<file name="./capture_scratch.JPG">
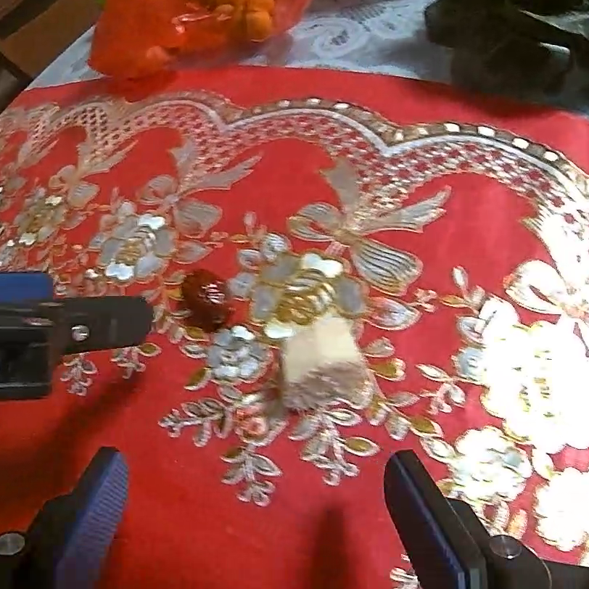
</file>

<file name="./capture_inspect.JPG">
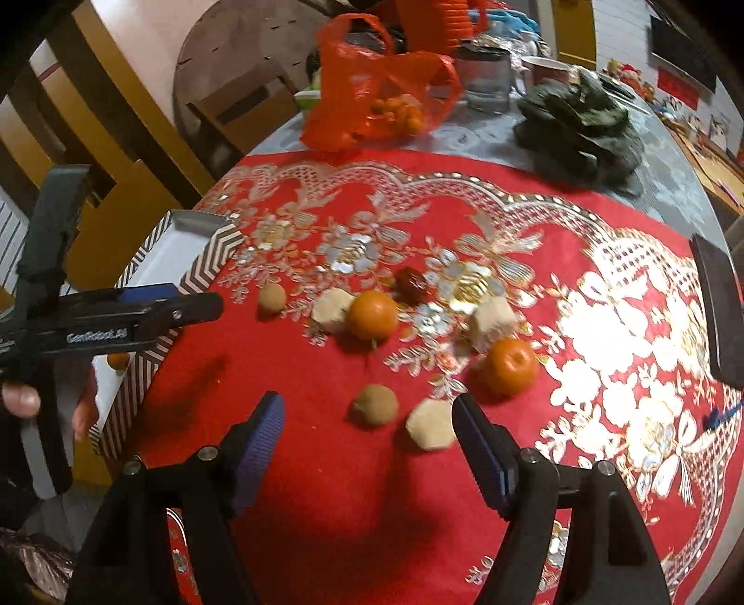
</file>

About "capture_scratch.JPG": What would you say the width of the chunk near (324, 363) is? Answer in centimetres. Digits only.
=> 2.9
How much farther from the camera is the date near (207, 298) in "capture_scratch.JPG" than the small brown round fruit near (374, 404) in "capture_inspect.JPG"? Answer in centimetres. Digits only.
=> 3.6
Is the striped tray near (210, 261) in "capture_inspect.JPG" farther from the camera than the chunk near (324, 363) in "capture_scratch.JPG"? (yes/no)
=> yes
